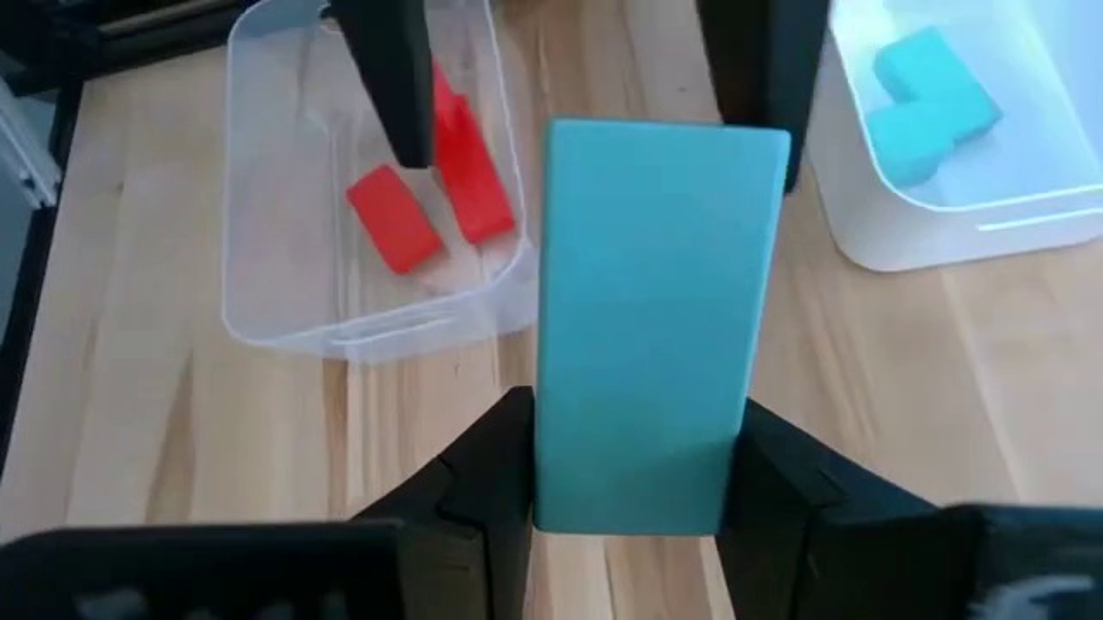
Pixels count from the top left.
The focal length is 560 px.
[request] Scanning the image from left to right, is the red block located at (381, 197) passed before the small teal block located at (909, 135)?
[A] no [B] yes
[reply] [B] yes
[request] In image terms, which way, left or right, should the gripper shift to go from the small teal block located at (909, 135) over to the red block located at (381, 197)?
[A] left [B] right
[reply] [A] left
